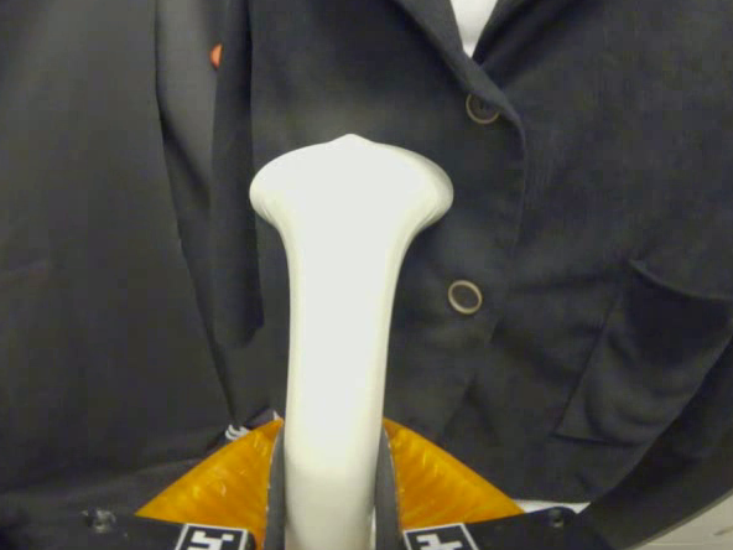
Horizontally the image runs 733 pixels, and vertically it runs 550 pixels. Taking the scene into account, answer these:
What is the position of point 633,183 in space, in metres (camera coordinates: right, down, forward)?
(0.147, -0.055, 0.176)

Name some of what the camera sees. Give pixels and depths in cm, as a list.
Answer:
- dark jacket (586, 185): 19.0 cm
- white garment steamer (338, 333): 12.9 cm

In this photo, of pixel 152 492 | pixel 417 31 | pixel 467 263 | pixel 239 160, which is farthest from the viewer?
pixel 152 492

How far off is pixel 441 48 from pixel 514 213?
0.366 ft

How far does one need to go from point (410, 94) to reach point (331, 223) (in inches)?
4.76

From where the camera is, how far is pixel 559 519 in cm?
6.4

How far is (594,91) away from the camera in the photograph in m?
0.168

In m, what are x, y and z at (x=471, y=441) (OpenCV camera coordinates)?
(0.082, 0.146, 0.273)

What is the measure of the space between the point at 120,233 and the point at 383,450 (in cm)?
86.8

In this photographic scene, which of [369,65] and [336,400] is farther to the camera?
[369,65]

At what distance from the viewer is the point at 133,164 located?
2.391ft

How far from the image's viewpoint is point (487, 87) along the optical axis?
179 millimetres

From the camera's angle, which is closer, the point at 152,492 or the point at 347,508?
the point at 347,508

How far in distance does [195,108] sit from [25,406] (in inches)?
37.70

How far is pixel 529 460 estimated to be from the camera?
9.92 inches

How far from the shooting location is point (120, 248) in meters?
0.780

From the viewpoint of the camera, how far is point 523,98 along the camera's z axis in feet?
0.623

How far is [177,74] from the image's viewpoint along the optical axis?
2.279 ft
